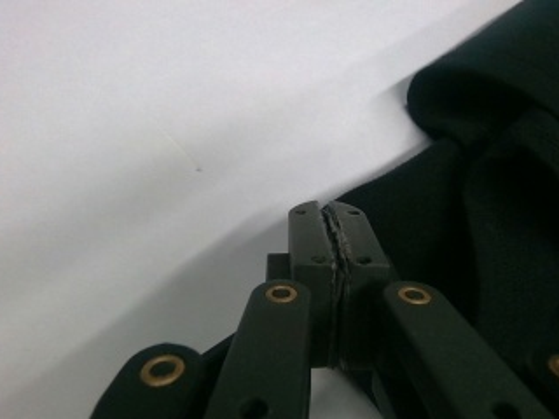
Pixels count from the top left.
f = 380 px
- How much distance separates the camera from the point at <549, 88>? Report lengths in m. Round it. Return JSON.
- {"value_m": 0.14}
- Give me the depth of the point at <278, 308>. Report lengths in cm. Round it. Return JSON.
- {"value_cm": 7}
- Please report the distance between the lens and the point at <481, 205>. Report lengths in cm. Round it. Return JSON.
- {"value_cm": 11}
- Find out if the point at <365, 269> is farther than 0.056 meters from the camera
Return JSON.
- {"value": true}
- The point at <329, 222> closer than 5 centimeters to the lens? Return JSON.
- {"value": false}
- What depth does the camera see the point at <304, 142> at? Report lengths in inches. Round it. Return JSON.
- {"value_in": 6}
